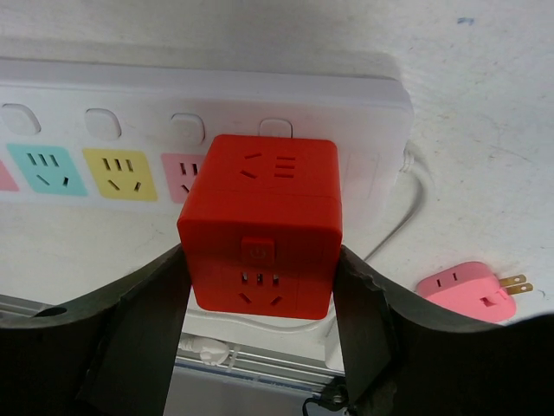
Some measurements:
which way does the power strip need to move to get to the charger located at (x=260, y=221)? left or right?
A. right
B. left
A. right
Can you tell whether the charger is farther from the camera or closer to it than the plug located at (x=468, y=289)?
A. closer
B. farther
A. closer
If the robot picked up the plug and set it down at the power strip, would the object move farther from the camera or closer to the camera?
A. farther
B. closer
B. closer
